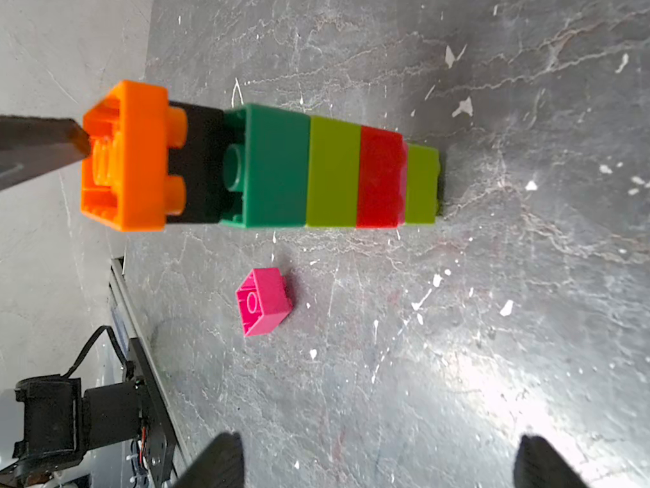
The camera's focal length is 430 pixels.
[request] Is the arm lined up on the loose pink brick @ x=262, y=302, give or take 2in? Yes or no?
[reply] No.
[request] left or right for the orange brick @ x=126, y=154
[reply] left
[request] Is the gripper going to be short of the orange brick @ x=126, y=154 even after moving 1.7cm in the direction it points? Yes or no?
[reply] Yes.
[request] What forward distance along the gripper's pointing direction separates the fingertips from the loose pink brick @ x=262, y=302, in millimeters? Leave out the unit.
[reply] 157
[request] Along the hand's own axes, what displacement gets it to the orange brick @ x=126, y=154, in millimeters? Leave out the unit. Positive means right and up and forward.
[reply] (-60, 54, 30)
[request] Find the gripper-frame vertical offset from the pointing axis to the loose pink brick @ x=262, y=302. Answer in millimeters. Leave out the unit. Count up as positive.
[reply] -85
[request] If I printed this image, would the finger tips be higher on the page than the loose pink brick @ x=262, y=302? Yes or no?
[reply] No.
